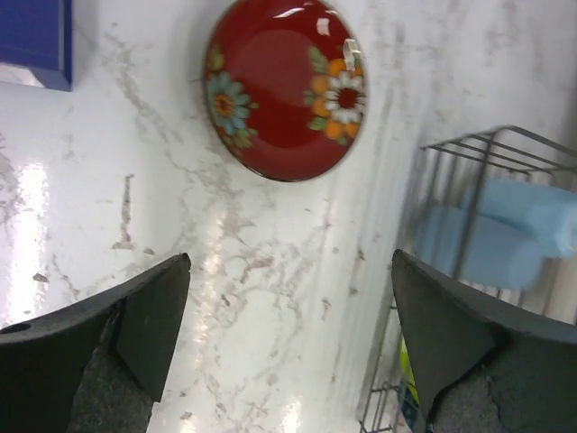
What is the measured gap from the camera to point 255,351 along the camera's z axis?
368mm

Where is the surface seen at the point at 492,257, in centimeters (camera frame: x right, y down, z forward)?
(19.1, 3.8, 33.6)

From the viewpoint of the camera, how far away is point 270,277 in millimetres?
358

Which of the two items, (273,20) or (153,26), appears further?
(273,20)

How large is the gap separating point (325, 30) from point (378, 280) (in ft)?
0.91

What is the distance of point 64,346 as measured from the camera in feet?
0.23

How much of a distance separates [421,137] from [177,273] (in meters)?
0.36

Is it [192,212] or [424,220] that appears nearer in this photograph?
[192,212]

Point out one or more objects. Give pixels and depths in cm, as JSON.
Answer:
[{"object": "red dish", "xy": [284, 90], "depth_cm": 31.0}]

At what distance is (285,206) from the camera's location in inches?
13.79

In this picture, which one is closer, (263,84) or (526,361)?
(526,361)

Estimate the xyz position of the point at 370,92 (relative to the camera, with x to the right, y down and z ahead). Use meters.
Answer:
(0.081, -0.132, 0.370)

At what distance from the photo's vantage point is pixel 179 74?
28.4cm

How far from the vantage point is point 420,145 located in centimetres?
41.6

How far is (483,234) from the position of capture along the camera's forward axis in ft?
1.14

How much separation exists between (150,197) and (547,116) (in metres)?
0.56

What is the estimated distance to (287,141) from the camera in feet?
1.05

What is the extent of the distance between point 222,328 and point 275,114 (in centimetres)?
21.0
